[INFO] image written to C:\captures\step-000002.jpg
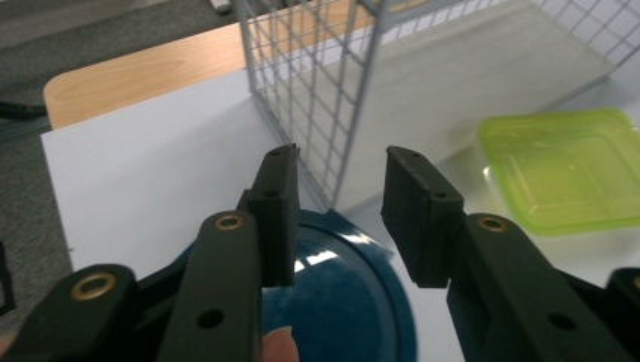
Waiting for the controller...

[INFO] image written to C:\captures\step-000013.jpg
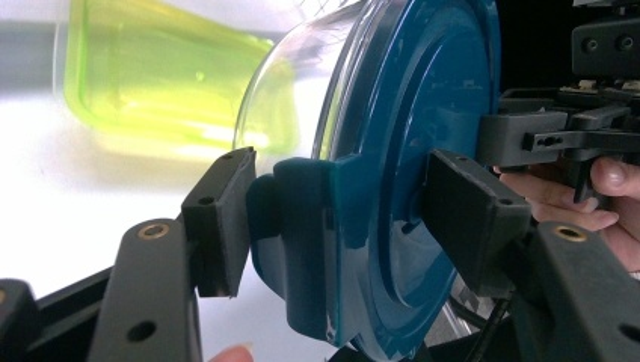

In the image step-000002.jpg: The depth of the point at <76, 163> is 11.4 inches.
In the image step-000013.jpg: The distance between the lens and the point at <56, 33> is 8.8 inches.
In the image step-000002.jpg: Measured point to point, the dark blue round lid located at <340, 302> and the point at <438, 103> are 9.3 inches apart.
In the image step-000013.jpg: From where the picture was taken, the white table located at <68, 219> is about 7.5 inches away.
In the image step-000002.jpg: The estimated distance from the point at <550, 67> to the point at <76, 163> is 19.8 inches.
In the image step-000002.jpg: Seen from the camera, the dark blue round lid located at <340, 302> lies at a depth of 7.7 inches.
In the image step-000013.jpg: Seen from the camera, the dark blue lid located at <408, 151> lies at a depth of 4.1 inches.
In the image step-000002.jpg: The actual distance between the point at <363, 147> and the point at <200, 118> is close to 6.4 inches.
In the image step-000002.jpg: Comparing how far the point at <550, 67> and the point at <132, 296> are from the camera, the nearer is the point at <132, 296>.
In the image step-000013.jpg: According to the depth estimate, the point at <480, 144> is 6.3 inches from the camera.
